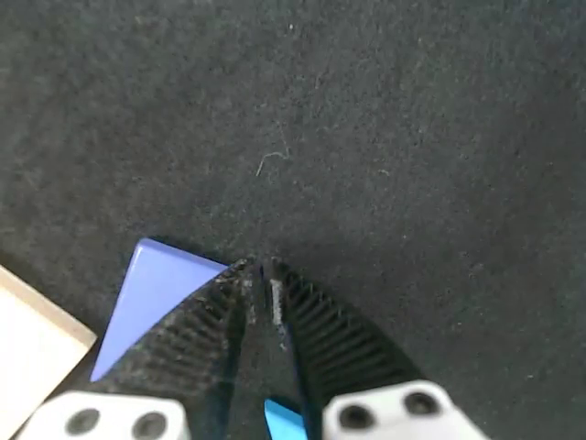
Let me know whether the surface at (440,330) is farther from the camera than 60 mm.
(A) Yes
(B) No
A
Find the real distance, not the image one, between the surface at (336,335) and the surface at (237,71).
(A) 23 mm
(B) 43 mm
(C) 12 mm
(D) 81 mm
D
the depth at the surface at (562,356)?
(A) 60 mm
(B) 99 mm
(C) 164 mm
C
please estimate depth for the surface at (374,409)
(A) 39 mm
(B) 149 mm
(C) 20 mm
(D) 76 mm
D
